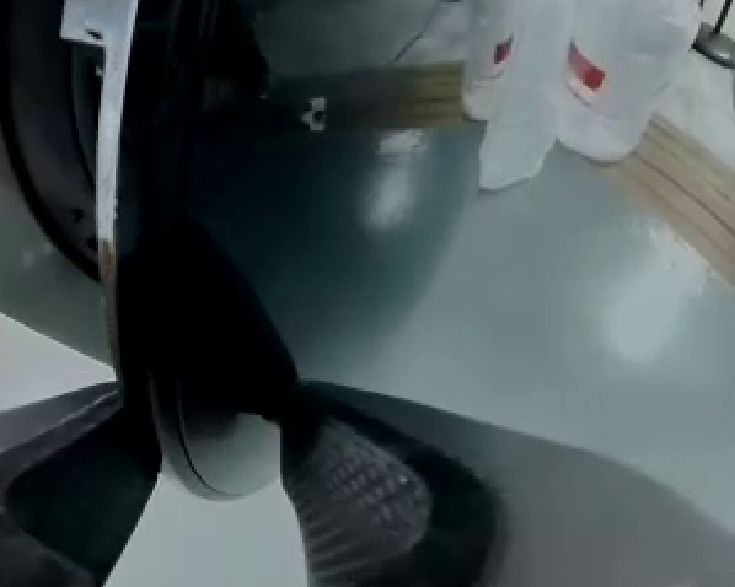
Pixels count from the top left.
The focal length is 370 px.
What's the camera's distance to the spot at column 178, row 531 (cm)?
53.3 centimetres
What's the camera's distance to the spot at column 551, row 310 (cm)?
71.0 centimetres
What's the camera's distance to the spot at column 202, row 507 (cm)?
55.5 centimetres
